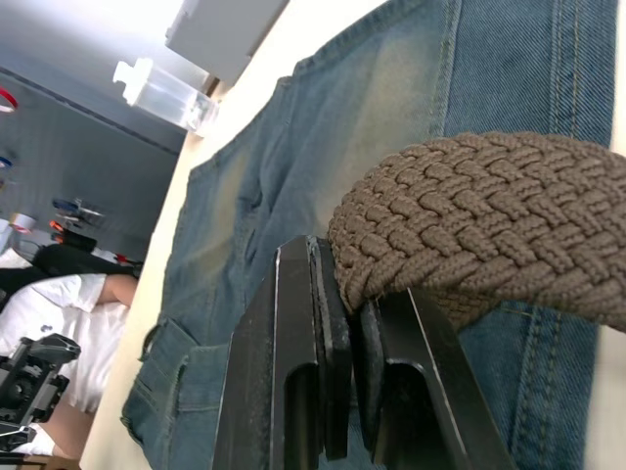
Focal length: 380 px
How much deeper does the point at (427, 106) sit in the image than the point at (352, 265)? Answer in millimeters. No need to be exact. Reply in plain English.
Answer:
Around 171 mm, I think.
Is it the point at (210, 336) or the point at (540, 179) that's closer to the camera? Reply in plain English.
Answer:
It looks like the point at (540, 179) is nearer.
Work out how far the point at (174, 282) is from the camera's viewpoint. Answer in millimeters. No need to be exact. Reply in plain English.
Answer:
Close to 520 mm.
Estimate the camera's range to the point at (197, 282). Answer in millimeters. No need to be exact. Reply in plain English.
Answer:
The camera is 454 mm from the point at (197, 282).
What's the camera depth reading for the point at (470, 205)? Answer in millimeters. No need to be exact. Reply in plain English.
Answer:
It's 62 mm away.
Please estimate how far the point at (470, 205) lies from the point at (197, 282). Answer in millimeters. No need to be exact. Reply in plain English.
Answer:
Straight line: 428 mm.
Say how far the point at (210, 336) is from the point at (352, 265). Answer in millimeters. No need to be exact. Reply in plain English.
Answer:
Roughly 343 mm in a straight line.
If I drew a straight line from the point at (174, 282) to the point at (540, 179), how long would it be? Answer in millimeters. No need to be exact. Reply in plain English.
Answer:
Just about 514 mm.
